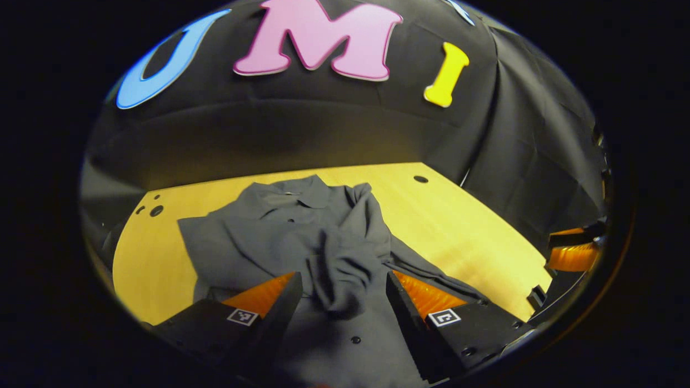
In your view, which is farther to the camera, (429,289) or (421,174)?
(421,174)

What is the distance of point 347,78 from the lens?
1.113 feet

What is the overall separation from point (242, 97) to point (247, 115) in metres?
0.056

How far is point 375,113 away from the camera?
0.445 m

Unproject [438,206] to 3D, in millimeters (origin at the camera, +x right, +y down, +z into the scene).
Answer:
(253, 37, 433)

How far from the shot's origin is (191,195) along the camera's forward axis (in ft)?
1.210

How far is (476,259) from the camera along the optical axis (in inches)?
10.62

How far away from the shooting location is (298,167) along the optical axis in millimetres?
521

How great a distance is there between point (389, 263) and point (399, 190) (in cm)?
28.4

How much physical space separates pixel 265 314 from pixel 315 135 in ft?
1.504

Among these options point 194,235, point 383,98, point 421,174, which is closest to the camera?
point 194,235

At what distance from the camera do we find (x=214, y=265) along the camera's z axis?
168 mm

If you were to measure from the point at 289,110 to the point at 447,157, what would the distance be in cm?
65.2

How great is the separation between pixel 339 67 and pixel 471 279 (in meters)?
0.562

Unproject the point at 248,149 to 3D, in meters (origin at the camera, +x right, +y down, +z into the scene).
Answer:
(-0.256, -0.136, 0.410)

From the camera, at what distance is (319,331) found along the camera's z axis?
0.141 metres

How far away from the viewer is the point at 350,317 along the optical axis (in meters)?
0.154

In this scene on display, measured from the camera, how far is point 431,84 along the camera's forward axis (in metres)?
0.403

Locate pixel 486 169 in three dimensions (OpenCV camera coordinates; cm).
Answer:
(60.7, -12.4, 58.0)

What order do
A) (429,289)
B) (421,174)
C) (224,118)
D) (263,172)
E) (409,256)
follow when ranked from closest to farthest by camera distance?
(429,289)
(409,256)
(224,118)
(263,172)
(421,174)

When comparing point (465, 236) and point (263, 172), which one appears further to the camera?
point (263, 172)

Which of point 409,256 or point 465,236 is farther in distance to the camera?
point 465,236

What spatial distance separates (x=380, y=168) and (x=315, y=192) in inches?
10.32
